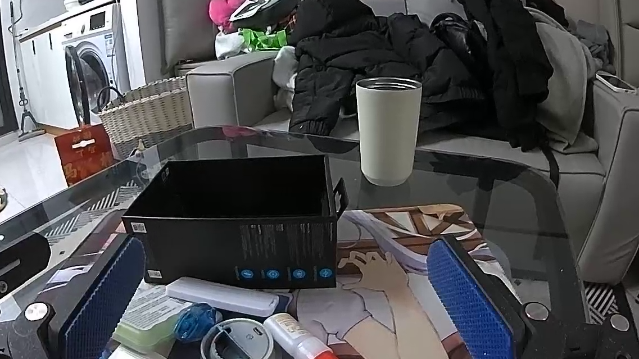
Sanity check: how long is the white tumbler really in millimeters?
145mm
How far is the black box located at (247,223) located from the white tumbler located at (387,101) in millimeters?
226mm
Would the white tumbler make it through a 50mm-wide passage?
No
Estimate the distance between the camera and the white tumbler. Give it in millimeters.
385mm
